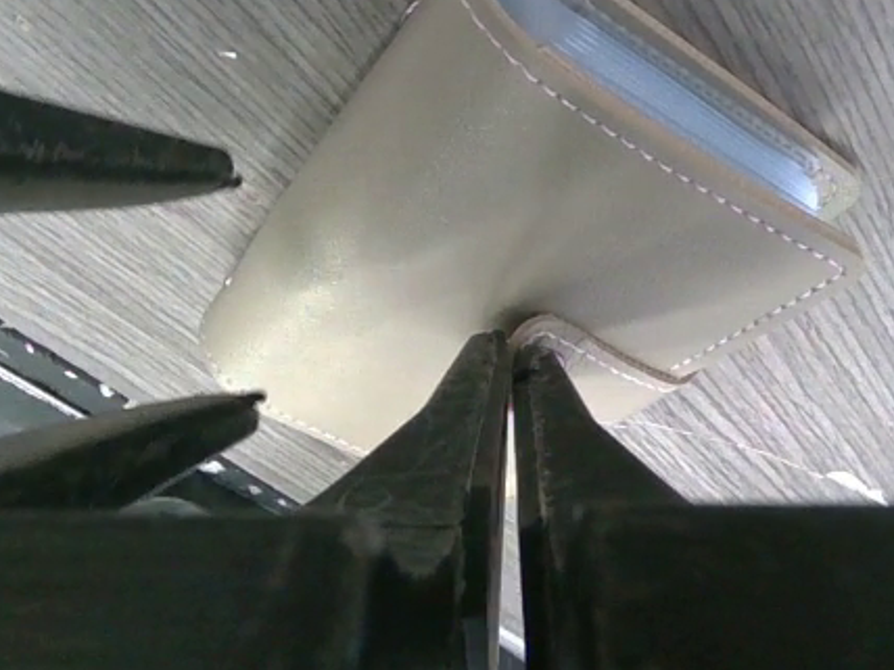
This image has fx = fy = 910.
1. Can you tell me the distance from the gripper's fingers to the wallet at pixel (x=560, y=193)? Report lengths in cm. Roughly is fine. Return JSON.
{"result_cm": 4}
